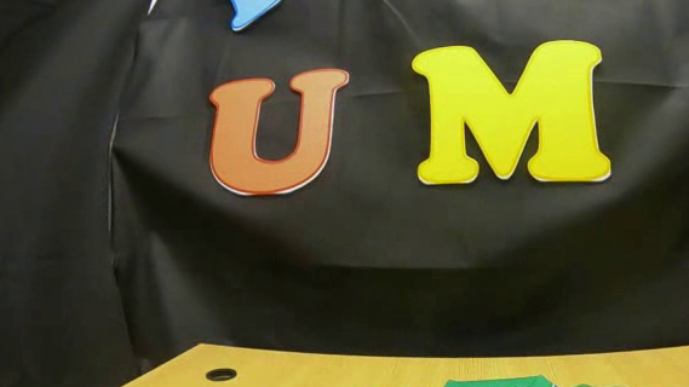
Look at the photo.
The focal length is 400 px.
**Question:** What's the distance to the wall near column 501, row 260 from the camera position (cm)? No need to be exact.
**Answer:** 62 cm.

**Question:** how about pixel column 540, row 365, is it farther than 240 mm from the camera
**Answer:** Yep.

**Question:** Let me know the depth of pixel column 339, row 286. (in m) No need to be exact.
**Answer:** Approximately 0.73 m.

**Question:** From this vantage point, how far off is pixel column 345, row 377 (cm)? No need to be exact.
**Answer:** It's 54 cm away.

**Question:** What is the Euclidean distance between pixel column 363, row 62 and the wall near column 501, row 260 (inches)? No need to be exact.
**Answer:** Just about 21 in.

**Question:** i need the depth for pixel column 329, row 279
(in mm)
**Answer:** Roughly 732 mm.

